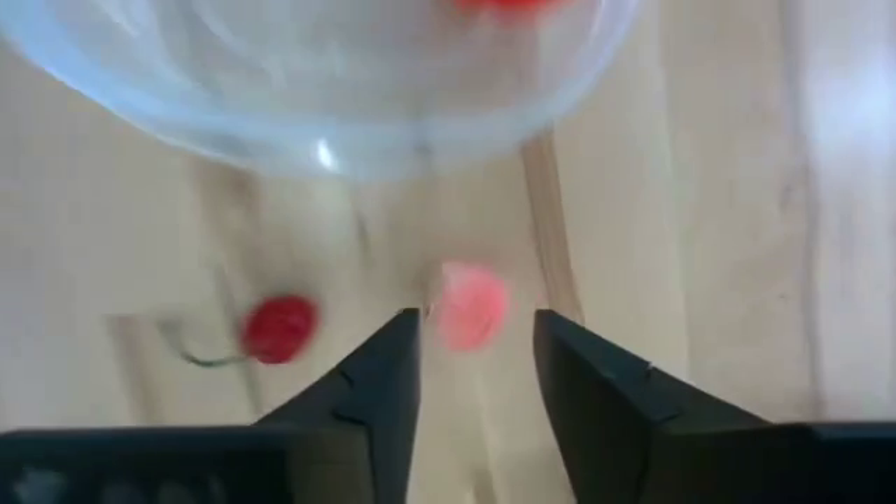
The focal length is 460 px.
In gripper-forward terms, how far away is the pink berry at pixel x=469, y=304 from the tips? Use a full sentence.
The pink berry at pixel x=469, y=304 lies ahead of the gripper tips, along the gripper axis, by 6.3 cm.
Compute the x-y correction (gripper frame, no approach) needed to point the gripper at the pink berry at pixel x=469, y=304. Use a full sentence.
The in-plane displacement from the gripper axis to the pink berry at pixel x=469, y=304 amounts to 0.2 cm to the left and 2.5 cm down.
